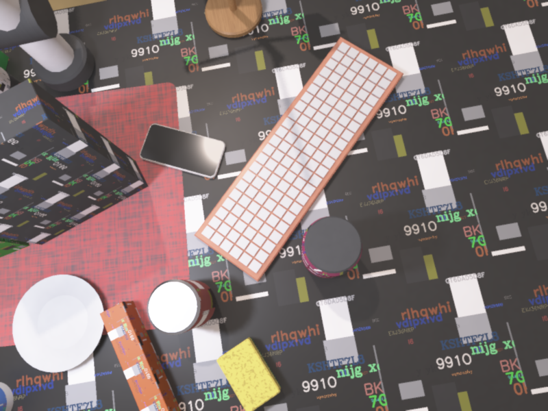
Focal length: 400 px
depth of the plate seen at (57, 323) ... 65.3 cm
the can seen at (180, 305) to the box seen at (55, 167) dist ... 23.8 cm
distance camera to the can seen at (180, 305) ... 54.3 cm
